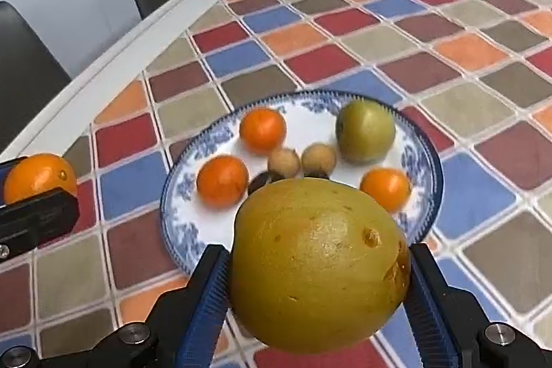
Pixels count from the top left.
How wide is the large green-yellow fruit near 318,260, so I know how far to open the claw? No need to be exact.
Roughly 0.05 metres
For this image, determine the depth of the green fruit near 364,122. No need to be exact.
Roughly 0.31 metres
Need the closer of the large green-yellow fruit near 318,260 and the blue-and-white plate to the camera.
The large green-yellow fruit
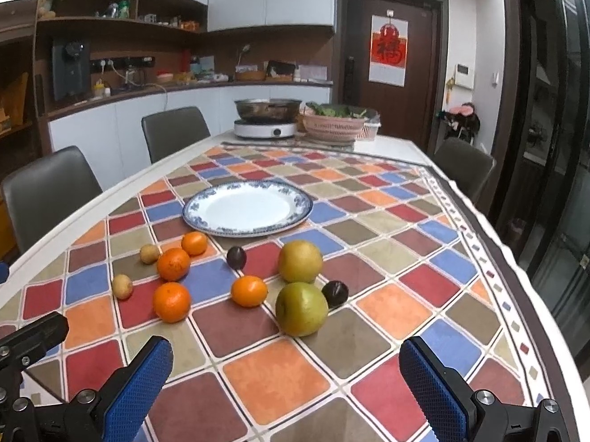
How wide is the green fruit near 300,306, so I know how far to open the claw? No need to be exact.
Roughly 0.05 metres
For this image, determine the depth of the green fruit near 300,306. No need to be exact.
Roughly 0.23 metres
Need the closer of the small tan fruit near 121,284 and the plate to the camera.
The small tan fruit
